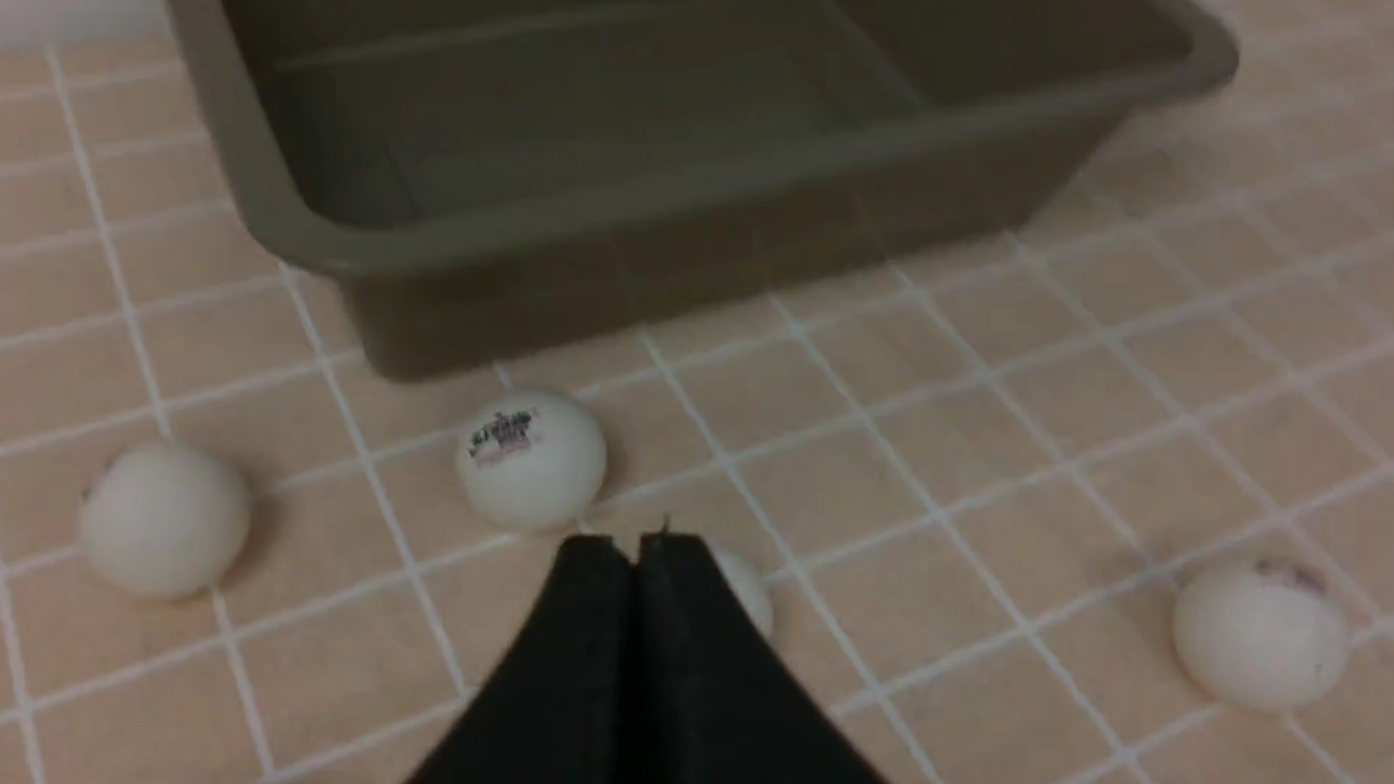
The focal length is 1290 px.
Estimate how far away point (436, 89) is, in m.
0.484
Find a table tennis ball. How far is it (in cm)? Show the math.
Location: (1260, 617)
Endpoints: (1261, 558), (1261, 711)
Size in the image = 711 - 558 = 153 px
Real size: about 3.7 cm
Distance from the camera = focal length * real size / size in the image = 1290 * 3.7 / 153 = 31.2 cm
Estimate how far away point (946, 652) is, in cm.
34.0
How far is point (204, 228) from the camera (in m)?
0.422
